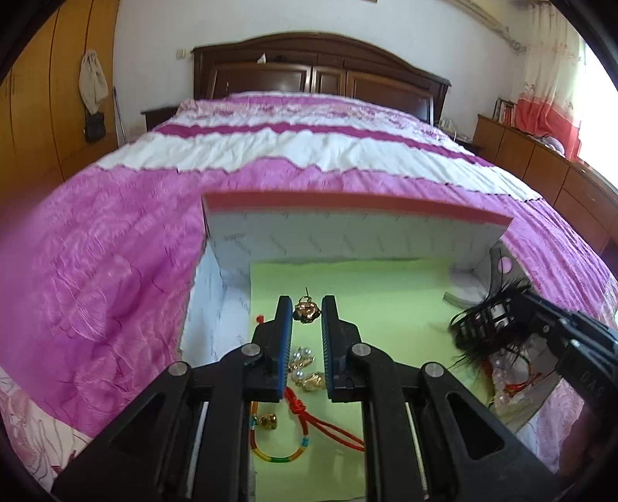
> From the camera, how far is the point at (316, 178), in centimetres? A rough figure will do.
Estimated at 36 centimetres.
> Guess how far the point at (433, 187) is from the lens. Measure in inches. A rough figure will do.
Depth: 16 inches.
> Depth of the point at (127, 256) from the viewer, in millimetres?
Roughly 169 millimetres from the viewpoint.
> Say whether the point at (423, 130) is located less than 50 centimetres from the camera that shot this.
No.
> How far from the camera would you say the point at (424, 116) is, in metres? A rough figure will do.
It's about 1.50 metres away.
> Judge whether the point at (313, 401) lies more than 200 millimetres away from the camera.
No.
